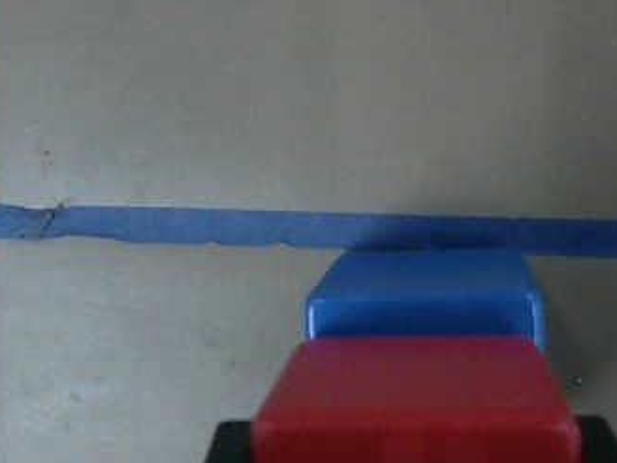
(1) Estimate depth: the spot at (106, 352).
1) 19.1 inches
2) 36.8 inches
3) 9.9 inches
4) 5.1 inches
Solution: 3
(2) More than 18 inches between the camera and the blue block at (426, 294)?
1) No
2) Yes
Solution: 1
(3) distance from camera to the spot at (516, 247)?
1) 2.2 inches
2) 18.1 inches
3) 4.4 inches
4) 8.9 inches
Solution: 4
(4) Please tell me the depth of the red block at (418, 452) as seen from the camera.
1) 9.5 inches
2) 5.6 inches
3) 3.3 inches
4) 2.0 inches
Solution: 2
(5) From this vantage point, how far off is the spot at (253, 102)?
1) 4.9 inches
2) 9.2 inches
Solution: 2
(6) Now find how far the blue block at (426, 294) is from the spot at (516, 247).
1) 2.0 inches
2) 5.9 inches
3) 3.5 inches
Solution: 1
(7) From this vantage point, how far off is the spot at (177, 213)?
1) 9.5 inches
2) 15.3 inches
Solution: 1
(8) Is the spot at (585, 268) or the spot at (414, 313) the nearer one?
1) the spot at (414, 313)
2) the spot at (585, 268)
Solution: 1
